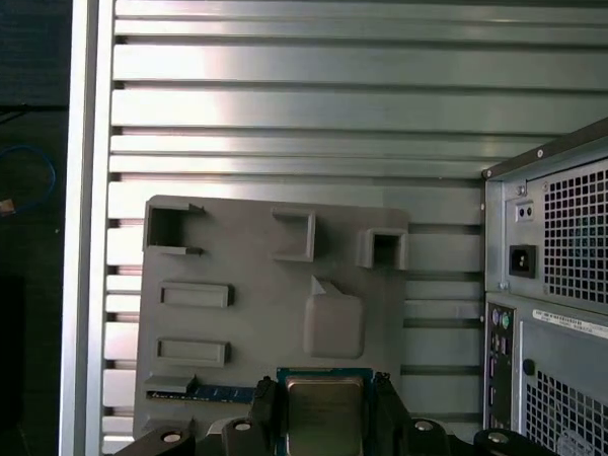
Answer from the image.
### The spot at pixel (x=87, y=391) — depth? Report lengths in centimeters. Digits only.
33.4

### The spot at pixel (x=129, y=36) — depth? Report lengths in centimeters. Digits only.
35.0

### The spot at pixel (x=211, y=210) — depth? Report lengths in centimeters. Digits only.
33.4

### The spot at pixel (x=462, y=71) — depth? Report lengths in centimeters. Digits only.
34.8

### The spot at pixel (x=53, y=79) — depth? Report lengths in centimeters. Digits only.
123.4

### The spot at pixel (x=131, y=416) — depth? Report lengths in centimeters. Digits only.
33.1

